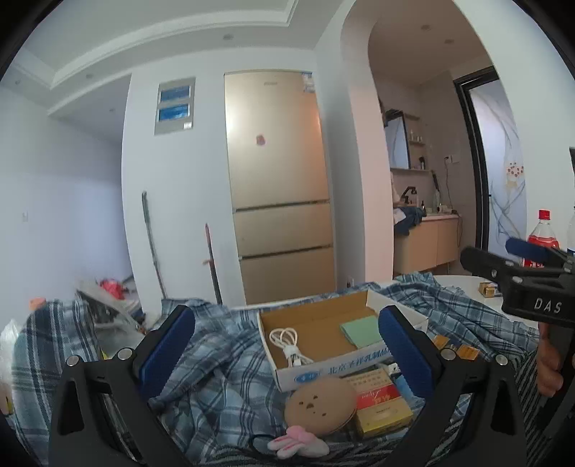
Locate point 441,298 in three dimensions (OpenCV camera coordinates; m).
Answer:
(0.307, 0.112, 0.352)

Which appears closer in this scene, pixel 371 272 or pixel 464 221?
pixel 371 272

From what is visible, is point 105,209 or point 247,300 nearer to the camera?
point 247,300

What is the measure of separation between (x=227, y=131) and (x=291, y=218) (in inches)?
22.62

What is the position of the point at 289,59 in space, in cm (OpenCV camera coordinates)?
(1.8, -162.7, 147.0)

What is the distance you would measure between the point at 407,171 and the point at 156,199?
2189 millimetres

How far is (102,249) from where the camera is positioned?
2.375m

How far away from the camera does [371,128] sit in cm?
124.4

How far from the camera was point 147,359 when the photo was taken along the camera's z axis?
0.061 m

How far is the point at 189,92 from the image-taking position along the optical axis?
4.425 feet

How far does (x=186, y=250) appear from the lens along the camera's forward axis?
1547 mm

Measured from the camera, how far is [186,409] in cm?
18.2

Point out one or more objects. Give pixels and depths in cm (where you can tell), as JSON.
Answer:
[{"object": "open cardboard box", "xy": [363, 363], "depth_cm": 24.5}, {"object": "pink tassel", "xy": [298, 445]}, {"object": "round tan plush", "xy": [320, 404], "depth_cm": 18.6}, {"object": "fridge", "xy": [280, 190], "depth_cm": 111.9}, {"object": "green cloth", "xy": [361, 331], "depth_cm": 34.2}, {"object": "coiled white cable", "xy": [289, 345]}]

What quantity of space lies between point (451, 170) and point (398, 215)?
1.012 m

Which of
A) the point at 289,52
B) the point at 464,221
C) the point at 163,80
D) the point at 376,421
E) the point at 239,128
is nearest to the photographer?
the point at 376,421

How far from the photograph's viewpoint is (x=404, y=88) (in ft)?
5.587

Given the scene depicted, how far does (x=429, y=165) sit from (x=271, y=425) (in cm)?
246.6

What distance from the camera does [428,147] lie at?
182.3 cm
